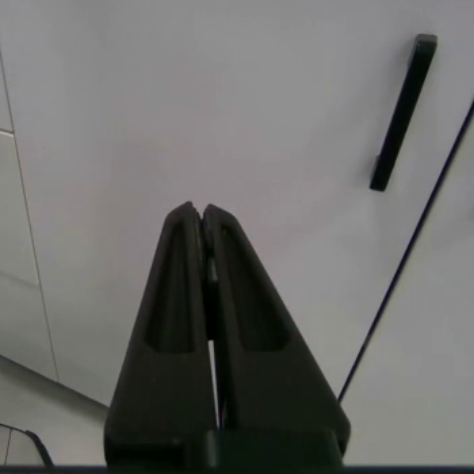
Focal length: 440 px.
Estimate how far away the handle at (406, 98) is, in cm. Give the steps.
True size ≈ 9.5 cm
Endpoints: (377, 189), (428, 35)
Size in the image = √((428 - 377)² + (189 - 35)²) = 162 px
Distance from the camera = focal length × true size / size in the image = 440 × 9.5 / 162 = 25.8 cm
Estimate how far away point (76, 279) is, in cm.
53.7
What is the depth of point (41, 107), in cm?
42.0
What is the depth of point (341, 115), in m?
0.301
